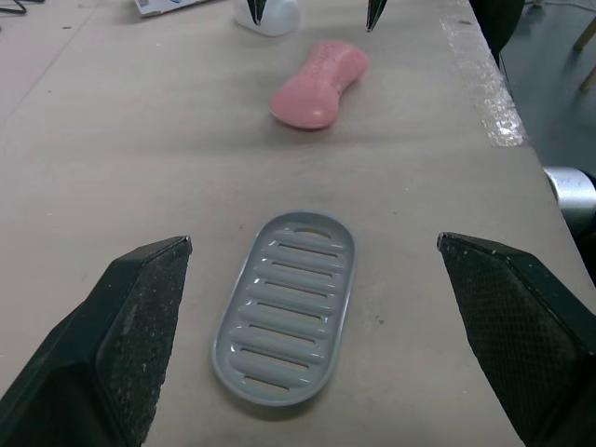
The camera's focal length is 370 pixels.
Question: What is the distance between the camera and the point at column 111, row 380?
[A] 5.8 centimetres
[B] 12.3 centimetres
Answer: [A]

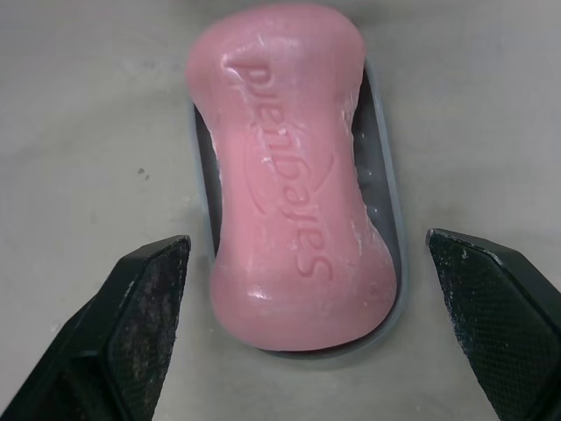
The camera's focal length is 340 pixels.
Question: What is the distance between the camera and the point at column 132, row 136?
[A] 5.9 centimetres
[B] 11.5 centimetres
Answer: [B]

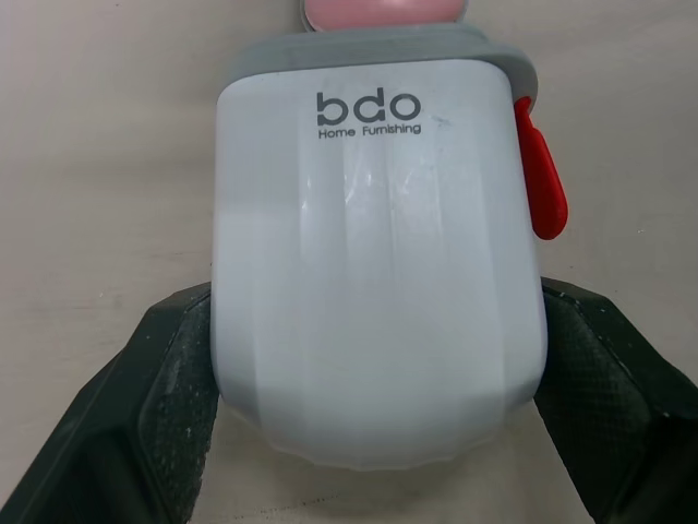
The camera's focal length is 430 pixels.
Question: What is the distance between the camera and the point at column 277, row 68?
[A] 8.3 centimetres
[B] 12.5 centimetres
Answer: [A]

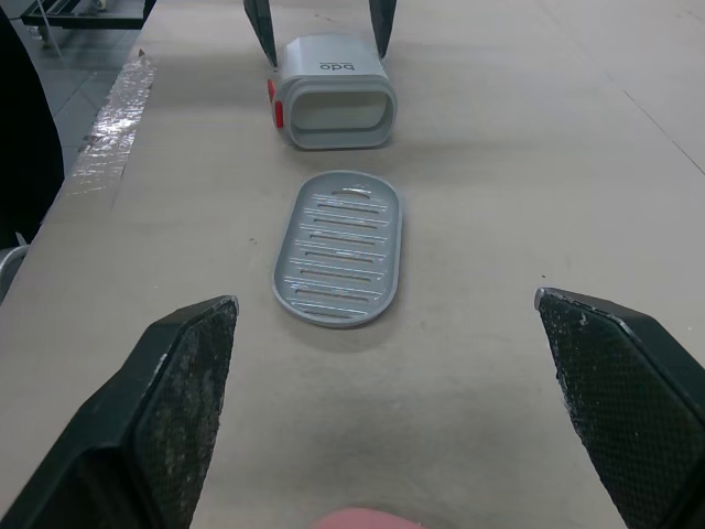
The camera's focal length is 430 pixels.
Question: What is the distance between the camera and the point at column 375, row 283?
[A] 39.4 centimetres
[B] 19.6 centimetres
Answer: [B]

